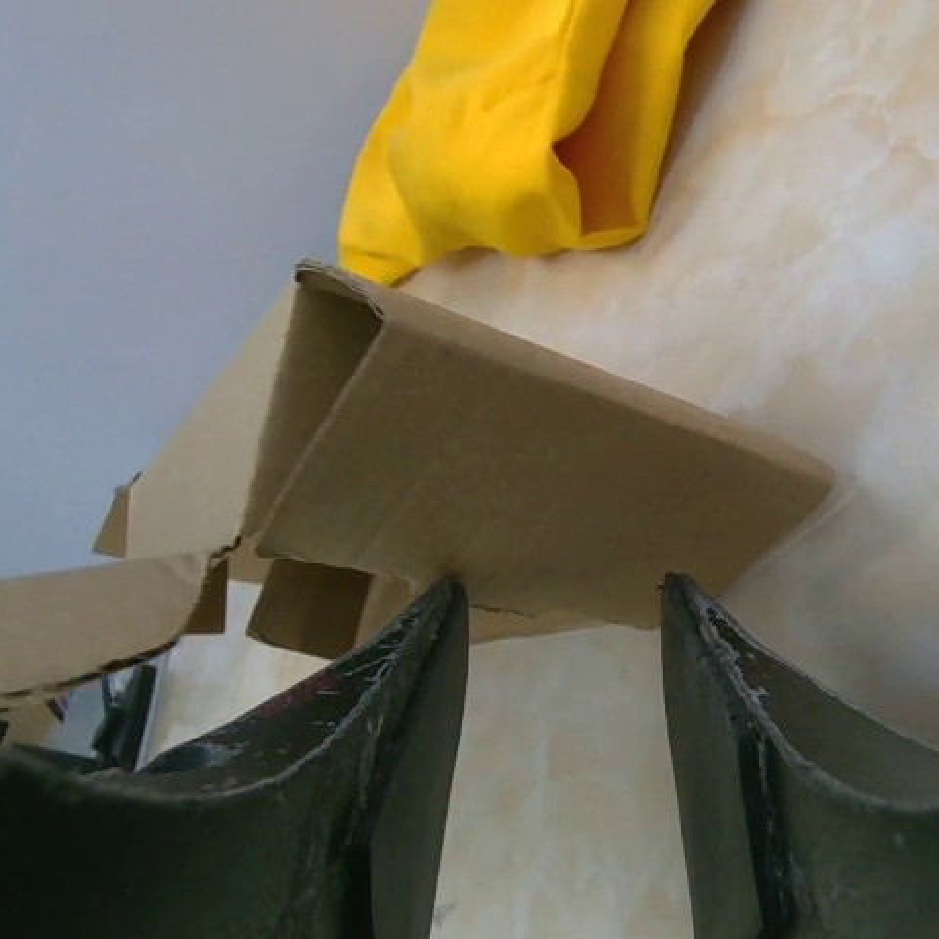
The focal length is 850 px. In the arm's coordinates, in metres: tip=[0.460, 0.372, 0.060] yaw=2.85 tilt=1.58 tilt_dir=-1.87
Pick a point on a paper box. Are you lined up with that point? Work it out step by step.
Paper box: at (400, 450)
Going straight down, the gripper lands at: (564, 591)
Offset right in the image ≈ 0.012 m, ignoring height (the point only appears left of the landing spot because of the viewpoint)
Offset up in the image ≈ 0.002 m
Image right, in the arm's axes = (cos(yaw), sin(yaw)) = (cos(2.85), sin(2.85)) = (-0.958, 0.287)
Image up, in the arm's axes = (-sin(yaw), cos(yaw)) = (-0.287, -0.958)
Move = offset right · image right + offset up · image up = 0.012 · (-0.958, 0.287) + 0.002 · (-0.287, -0.958) = (-0.012, 0.002) m
Target = tip + move = (0.460, 0.372) + (-0.012, 0.002) = (0.448, 0.374) m
Length of the move = √((-0.012)² + 0.002²) = 0.012 m
Lined up (within 0.02 m)? 0.012 < 0.02, so yes
